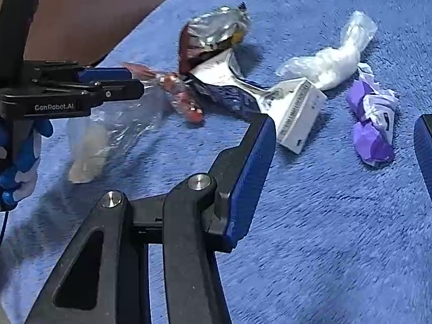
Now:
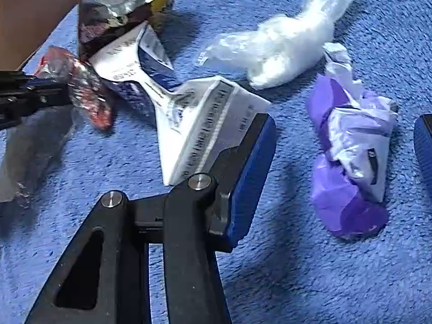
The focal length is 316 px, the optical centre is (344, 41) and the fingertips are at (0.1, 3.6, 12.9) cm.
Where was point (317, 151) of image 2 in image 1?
[353, 123]
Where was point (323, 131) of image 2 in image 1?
[359, 107]
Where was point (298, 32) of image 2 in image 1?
[341, 57]
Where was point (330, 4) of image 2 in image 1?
[358, 41]
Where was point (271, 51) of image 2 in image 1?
[324, 68]
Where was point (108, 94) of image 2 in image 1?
[199, 97]
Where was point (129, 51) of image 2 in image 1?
[221, 67]
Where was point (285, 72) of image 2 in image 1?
[333, 80]
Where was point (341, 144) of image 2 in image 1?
[370, 111]
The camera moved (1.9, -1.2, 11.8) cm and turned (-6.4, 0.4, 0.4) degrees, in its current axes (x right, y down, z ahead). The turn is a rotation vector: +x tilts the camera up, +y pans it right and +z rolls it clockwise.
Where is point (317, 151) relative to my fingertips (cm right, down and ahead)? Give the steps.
Same point in image 1: (353, 123)
Lens distortion: small
Without the rotation = (353, 123) rotated by (6.4, -0.4, -0.4) degrees = (351, 86)
Disparity in y = 86 - 151 = -65 px
Pixels from centre = 86 - 41 = 45 px
Depth = (focal length * move down - pixels from centre * move ahead) / disparity = (316 * (-1.2) - 45 * 11.8) / (-65) = (-379.2 - 531) / (-65) = -910.2 / (-65) = 14.0 cm
Right of the camera ~ -1.3 cm
Down from the camera ~ 5.1 cm
From the fingertips = (right, down, depth) - fingertips = (-1.3, 5.1, 14.0) - (0.1, 3.6, 12.9) = (-1.4, 1.5, 1.1) cm
If I closed now, would that point be between the fingertips? maybe
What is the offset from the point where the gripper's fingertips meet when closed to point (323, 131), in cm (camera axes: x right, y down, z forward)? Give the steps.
Same point in image 1: (359, 107)
Lens distortion: small
Without the rotation = (359, 107) rotated by (6.4, -0.4, -0.4) degrees = (357, 71)
Disparity in y = 71 - 131 = -60 px
Pixels from centre = 71 - 41 = 30 px
Depth = (focal length * move down - pixels from centre * move ahead) / disparity = (316 * (-1.2) - 30 * 11.8) / (-60) = (-379.2 - 354) / (-60) = -733.2 / (-60) = 12.2 cm
Right of the camera ~ -0.9 cm
Down from the camera ~ 3.6 cm
From the fingertips = (right, down, depth) - fingertips = (-0.9, 3.6, 12.2) - (0.1, 3.6, 12.9) = (-1.0, 0.0, -0.7) cm
If I closed now, would that point be between the fingertips? yes
